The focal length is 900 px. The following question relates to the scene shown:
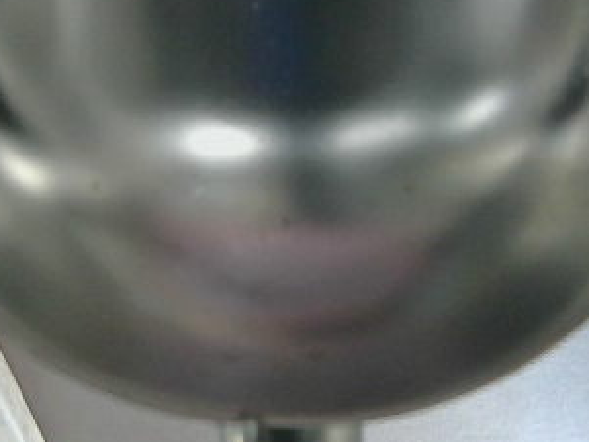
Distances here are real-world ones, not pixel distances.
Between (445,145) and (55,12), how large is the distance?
0.057 m

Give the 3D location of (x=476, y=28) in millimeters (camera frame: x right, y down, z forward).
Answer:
(25, -27, 130)

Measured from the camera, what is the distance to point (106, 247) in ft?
0.392

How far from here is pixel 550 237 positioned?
151 millimetres

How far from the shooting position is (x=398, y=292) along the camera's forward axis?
131 mm

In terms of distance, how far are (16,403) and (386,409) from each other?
0.307 m

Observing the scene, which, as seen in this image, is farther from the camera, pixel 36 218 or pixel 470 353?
pixel 470 353

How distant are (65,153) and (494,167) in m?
0.060

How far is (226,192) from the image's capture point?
0.403 ft

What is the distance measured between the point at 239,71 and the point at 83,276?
0.035m

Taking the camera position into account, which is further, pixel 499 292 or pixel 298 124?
pixel 499 292

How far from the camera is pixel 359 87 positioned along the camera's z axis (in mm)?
128

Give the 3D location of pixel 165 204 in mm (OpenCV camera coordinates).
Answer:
(-17, -2, 121)

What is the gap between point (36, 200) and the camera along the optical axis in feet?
0.389

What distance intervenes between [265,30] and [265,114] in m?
0.012

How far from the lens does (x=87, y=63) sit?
4.77 inches

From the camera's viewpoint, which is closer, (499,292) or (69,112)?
(69,112)

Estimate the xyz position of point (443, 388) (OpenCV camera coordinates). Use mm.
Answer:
(26, 30, 166)

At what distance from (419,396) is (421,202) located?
46 millimetres

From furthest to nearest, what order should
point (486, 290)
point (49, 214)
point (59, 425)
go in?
1. point (59, 425)
2. point (486, 290)
3. point (49, 214)

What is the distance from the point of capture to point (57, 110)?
120 millimetres

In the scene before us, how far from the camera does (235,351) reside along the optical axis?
12.0 cm

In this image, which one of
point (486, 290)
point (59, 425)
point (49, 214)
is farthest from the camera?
point (59, 425)
